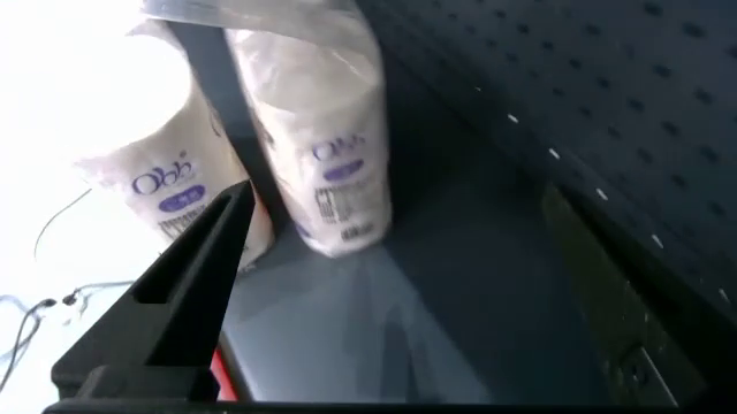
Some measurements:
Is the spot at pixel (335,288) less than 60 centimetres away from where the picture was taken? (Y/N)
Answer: Y
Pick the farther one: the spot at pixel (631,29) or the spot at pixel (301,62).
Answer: the spot at pixel (631,29)
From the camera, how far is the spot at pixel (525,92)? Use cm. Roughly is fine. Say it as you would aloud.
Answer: thirty-one centimetres
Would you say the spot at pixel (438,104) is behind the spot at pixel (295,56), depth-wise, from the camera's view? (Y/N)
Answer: Y
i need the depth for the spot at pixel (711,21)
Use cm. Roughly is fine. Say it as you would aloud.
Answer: twenty centimetres
